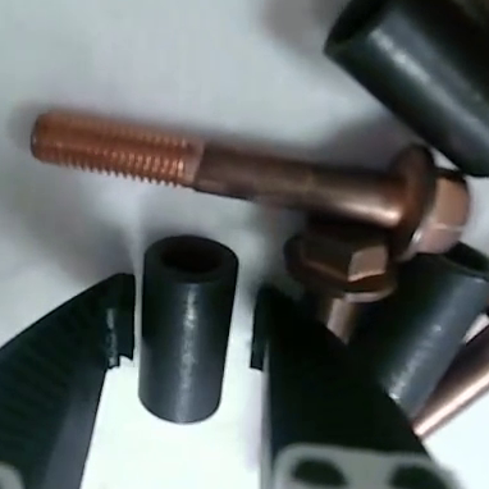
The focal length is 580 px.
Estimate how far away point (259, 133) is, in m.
0.097
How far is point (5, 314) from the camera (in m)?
0.116
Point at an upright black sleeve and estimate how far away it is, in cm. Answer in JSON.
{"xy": [187, 327], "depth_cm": 10.1}
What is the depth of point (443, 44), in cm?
7.5
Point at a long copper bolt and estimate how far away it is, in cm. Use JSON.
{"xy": [236, 169], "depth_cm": 9.1}
